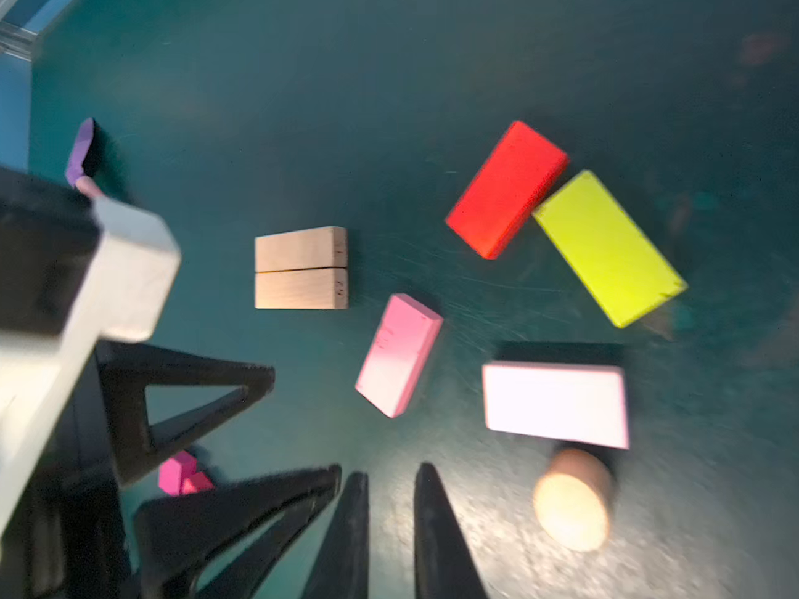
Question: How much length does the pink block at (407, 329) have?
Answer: approximately 0.063 metres

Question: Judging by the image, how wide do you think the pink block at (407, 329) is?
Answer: approximately 0.032 metres

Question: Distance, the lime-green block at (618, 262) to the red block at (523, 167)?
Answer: approximately 0.058 metres

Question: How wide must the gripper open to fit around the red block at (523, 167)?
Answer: approximately 0.032 metres

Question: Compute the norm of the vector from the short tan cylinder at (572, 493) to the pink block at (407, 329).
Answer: approximately 0.103 metres

